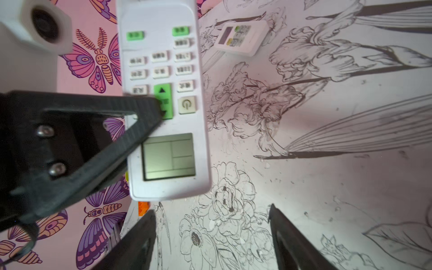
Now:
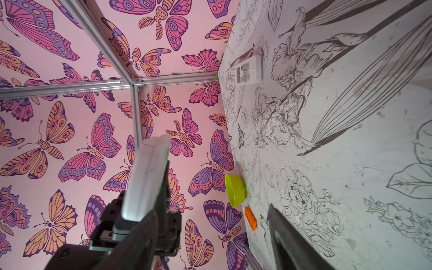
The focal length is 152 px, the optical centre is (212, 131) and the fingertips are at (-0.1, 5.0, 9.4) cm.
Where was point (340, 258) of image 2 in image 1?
out of view
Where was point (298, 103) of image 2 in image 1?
[292, 100]
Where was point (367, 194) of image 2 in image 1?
[330, 232]
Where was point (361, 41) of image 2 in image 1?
[425, 65]
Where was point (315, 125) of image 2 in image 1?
[301, 133]
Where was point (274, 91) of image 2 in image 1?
[264, 75]
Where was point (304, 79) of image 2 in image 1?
[316, 77]
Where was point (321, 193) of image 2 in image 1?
[264, 209]
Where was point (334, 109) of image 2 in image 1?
[340, 125]
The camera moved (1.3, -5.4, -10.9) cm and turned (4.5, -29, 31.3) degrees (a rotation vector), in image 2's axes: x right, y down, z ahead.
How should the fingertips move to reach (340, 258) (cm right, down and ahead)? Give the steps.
Same point in image 1: out of view, so can't triangulate
Estimated depth ≈ 20.4 cm
Right of the camera ≈ 17.3 cm
Down from the camera ≈ 15.9 cm
From the fingertips = (right, down, depth) - fingertips = (17.3, 15.9, 20.4) - (-0.1, 5.0, 9.4) = (17.4, 10.9, 11.0) cm
Between the fingers? no
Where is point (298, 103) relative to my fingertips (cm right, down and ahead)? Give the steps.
Same point in image 1: (292, 100)
Lens distortion: small
With the camera's turn undone = (292, 100) rotated by (-4.5, 29, -31.3) degrees = (383, 19)
Parallax in x = 383 - 298 = 85 px
Pixels from centre = 383 - 212 = 171 px
Depth = (focal length × move right - pixels from centre × move ahead) / parallax = (152 × 1.3 - 171 × (-10.9)) / 85 = (197.6 - (-1863.9)) / 85 = 2061.5 / 85 = 24.3 cm
Right of the camera ≈ 13.9 cm
Down from the camera ≈ -4.2 cm
From the fingertips = (right, down, depth) - fingertips = (13.9, -4.2, 24.3) - (-0.1, 5.0, 9.4) = (14.0, -9.2, 14.9) cm
Between the fingers? no
